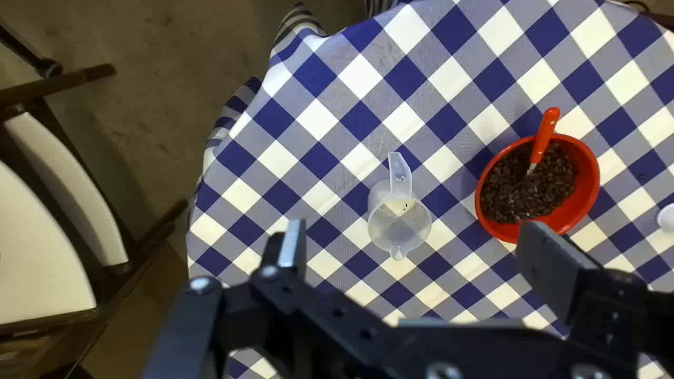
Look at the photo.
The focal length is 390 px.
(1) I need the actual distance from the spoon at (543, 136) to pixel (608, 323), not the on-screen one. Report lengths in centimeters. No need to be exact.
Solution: approx 44 cm
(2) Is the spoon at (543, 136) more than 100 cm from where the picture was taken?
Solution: no
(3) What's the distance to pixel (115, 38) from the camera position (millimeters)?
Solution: Roughly 1173 mm from the viewpoint.
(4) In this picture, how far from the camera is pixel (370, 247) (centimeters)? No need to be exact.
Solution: Roughly 62 cm from the viewpoint.
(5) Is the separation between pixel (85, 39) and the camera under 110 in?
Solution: yes
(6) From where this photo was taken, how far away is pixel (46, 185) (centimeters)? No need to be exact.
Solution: About 89 cm from the camera.
